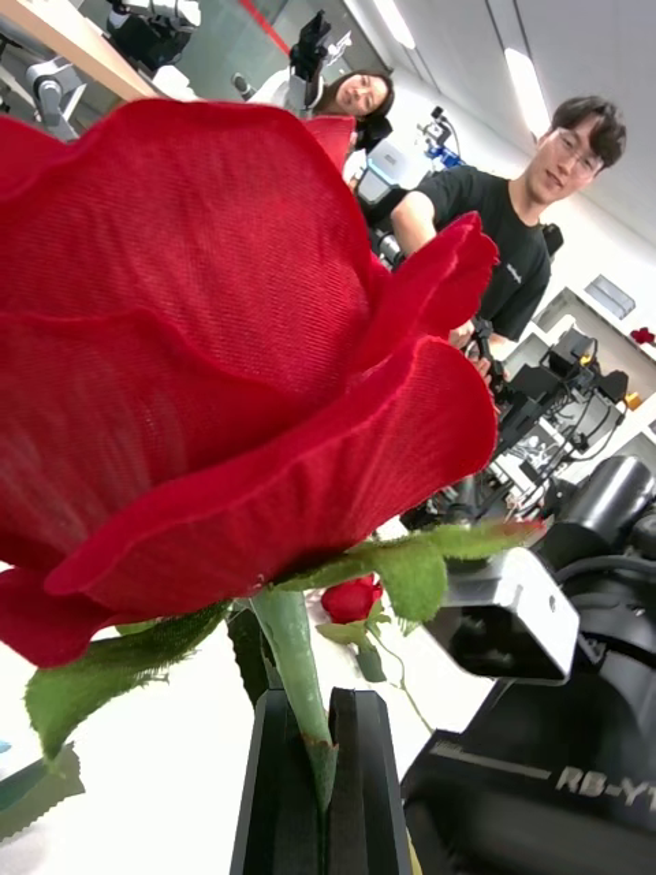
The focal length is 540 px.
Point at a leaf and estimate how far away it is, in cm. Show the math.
Pixel: (369, 663)
Edges: (366, 649), (375, 682)
Size in the image = sqrt((375 - 366)**2 + (682 - 649)**2) = 34 px
Real size ~ 3.9 cm
Depth = focal length * real size / size in the image = 540 * 3.9 / 34 = 61.9 cm
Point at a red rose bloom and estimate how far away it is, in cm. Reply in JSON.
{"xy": [354, 599], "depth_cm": 65.6}
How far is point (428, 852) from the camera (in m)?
0.177
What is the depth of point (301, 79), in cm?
187.3
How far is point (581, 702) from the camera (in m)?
0.187
